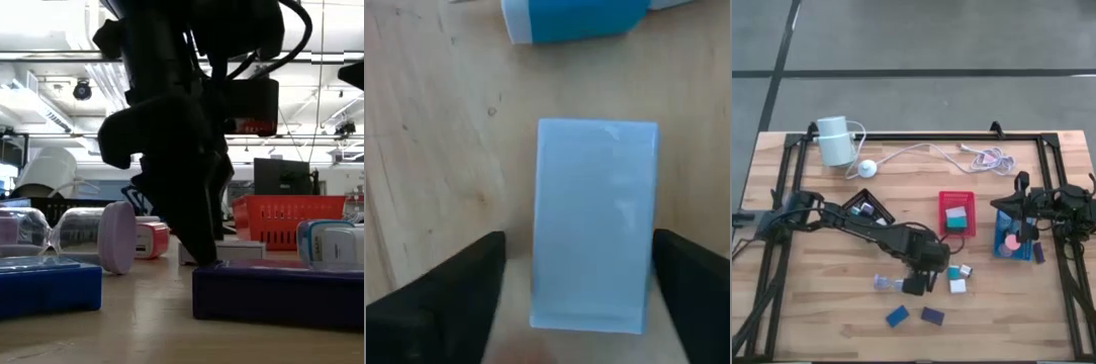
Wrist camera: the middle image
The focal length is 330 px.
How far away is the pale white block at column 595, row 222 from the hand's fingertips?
roughly 1.1 in
